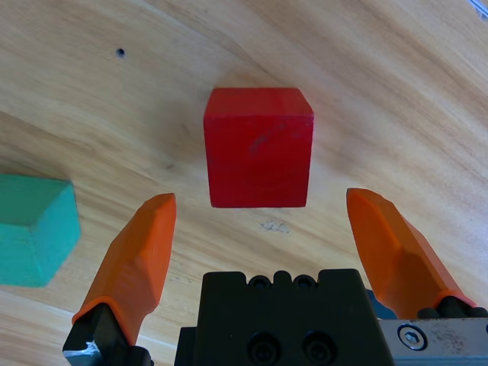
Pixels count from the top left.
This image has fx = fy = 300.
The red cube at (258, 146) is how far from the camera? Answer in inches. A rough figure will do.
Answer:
4 in
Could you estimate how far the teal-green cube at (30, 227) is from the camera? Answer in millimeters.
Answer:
134 mm
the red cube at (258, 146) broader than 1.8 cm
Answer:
yes
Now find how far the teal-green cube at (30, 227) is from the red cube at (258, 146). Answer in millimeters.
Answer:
109 mm
